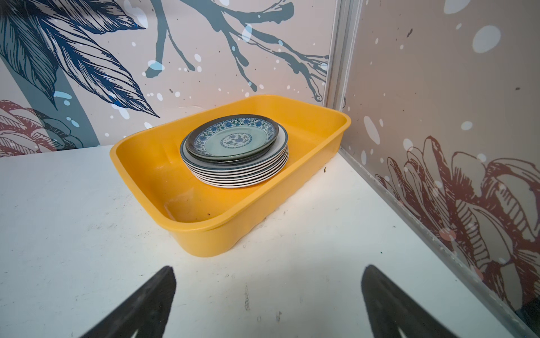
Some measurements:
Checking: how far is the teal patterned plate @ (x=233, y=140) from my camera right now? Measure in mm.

Around 326 mm

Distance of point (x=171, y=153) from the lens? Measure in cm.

Around 35 cm

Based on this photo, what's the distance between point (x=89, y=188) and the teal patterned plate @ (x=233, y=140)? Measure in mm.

Around 251 mm

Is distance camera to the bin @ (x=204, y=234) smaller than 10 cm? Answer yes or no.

No

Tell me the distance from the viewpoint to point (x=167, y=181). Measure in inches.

Around 13 in

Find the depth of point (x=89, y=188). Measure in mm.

Around 314 mm

